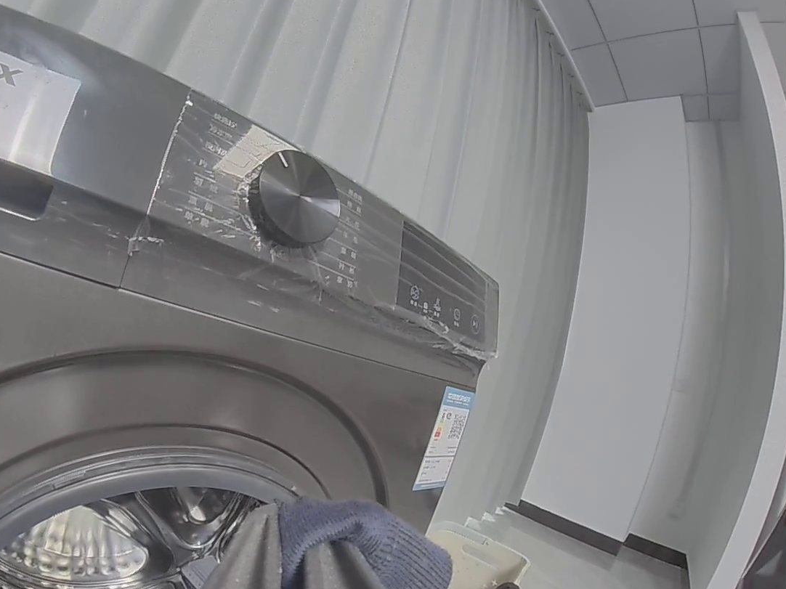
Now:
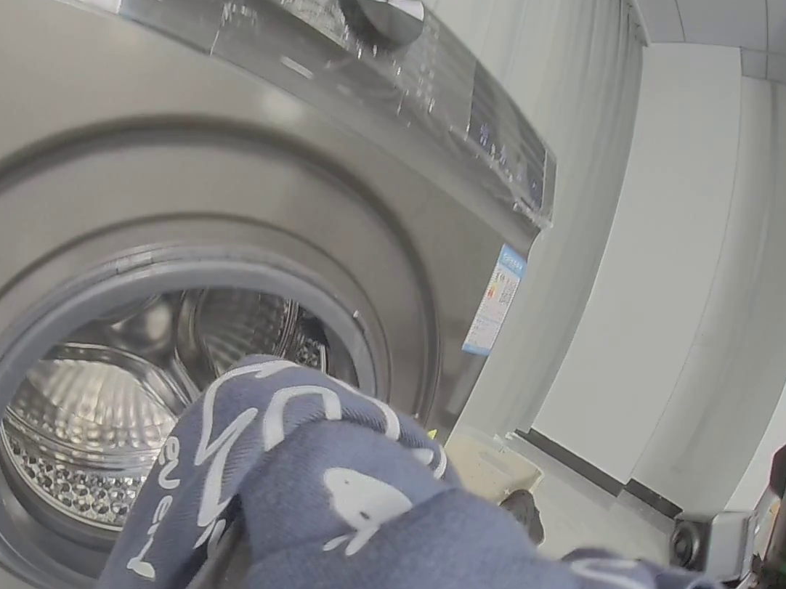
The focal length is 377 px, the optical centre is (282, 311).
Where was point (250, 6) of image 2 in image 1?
[156, 234]
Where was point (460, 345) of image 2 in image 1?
[411, 487]
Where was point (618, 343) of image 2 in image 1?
[597, 405]
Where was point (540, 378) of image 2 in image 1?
[523, 452]
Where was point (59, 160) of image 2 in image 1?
out of view
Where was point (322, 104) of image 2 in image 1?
[237, 316]
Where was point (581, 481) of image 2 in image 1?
[578, 547]
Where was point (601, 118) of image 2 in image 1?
[554, 191]
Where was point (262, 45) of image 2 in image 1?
[174, 270]
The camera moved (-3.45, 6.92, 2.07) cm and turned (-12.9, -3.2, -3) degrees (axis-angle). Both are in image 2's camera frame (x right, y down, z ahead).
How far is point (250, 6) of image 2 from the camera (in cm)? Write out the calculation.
Same point in image 1: (156, 234)
Lens distortion: too large to triangulate
Estimated depth ≈ 15.8 cm
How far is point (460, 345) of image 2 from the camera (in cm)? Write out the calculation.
Same point in image 1: (411, 487)
Lens distortion: too large to triangulate
Estimated depth ≈ 34.7 cm
